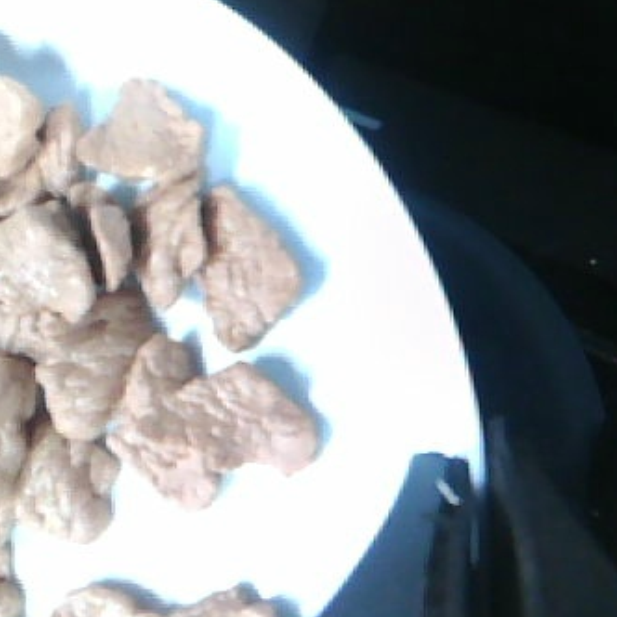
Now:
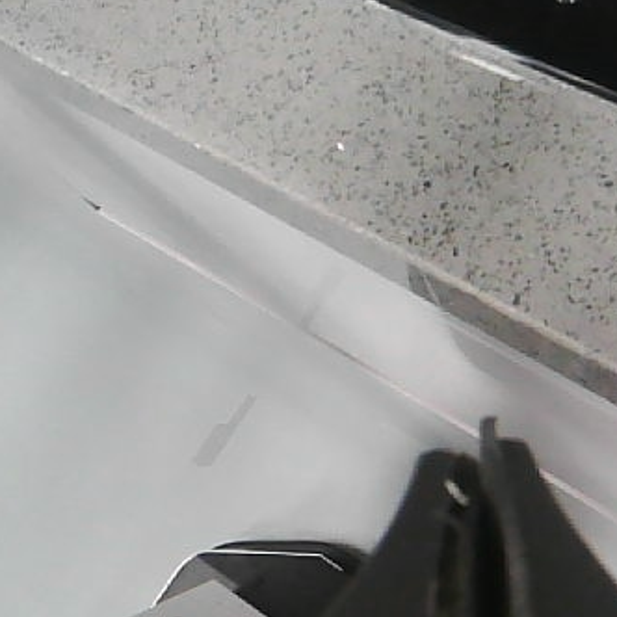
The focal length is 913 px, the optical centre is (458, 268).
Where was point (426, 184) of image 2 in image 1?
out of view
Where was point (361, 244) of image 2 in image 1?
out of view
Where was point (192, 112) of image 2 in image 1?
out of view
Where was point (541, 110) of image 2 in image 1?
out of view
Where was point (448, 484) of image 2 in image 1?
on the gripper
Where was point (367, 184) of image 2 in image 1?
out of view
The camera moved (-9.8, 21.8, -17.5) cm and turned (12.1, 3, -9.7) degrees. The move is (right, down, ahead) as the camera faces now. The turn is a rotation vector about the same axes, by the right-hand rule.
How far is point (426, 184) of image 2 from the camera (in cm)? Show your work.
Same point in image 1: out of view, so can't triangulate
Estimated depth ≈ 32.4 cm
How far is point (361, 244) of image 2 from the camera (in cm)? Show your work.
Same point in image 1: out of view, so can't triangulate
Estimated depth ≈ 33.0 cm
